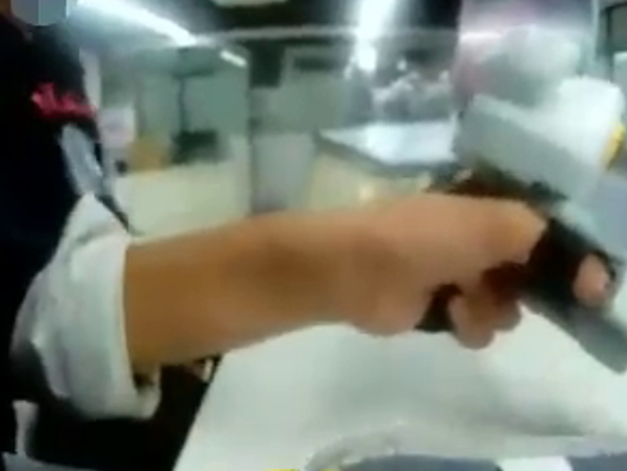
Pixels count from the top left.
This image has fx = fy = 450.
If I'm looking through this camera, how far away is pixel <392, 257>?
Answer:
198 millimetres
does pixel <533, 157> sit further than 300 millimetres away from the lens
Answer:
no
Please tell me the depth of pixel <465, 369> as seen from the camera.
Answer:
262 millimetres
